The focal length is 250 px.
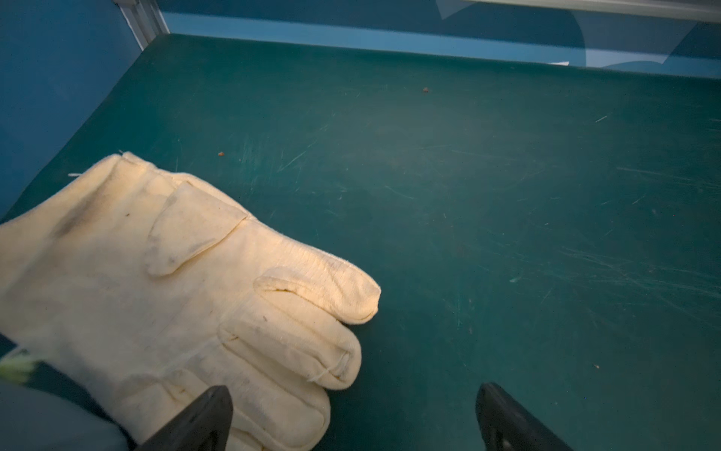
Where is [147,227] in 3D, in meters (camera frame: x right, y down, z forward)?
(-0.155, -0.011, 0.187)

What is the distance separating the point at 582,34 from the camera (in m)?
0.354

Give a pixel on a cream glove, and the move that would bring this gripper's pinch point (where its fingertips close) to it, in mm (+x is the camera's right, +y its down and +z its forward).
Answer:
[187, 292], offset (-112, -20, 71)

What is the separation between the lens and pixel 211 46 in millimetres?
350

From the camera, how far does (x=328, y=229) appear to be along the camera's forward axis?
205mm

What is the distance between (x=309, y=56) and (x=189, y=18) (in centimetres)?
19.6

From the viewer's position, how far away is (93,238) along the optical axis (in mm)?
180

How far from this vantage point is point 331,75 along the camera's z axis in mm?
315

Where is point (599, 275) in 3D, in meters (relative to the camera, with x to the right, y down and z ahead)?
(0.187, 0.023, 0.192)

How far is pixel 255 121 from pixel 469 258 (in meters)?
0.249

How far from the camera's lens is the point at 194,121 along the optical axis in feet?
0.877

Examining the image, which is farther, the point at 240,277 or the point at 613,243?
the point at 613,243

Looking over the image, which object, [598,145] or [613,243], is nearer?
[613,243]

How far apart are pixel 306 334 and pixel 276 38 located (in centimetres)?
41.3

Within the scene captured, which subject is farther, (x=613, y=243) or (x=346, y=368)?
(x=613, y=243)

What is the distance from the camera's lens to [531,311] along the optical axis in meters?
0.177

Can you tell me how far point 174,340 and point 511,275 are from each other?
23.2 cm

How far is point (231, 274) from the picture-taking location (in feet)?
0.564
